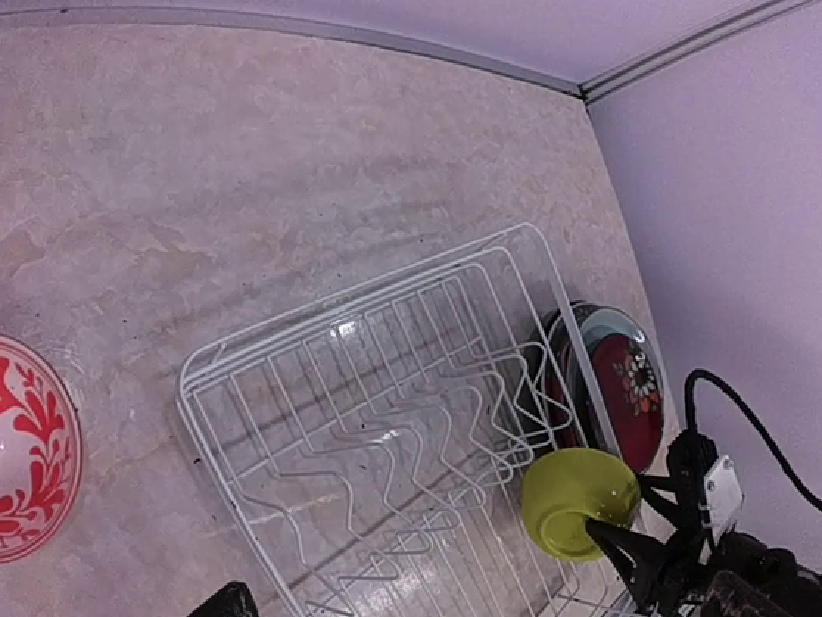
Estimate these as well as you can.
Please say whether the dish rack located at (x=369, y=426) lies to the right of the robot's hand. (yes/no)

No

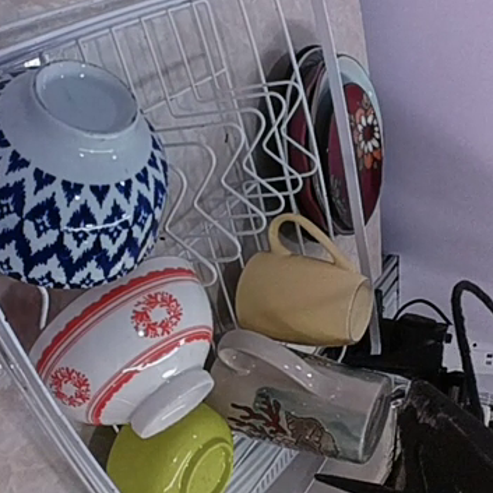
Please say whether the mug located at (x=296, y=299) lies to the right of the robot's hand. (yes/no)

Yes

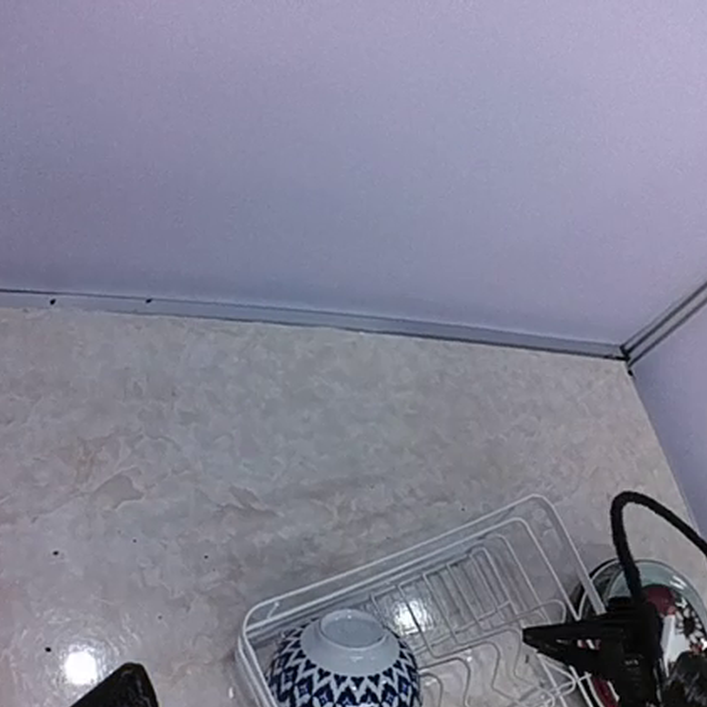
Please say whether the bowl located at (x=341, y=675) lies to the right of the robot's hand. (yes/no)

No

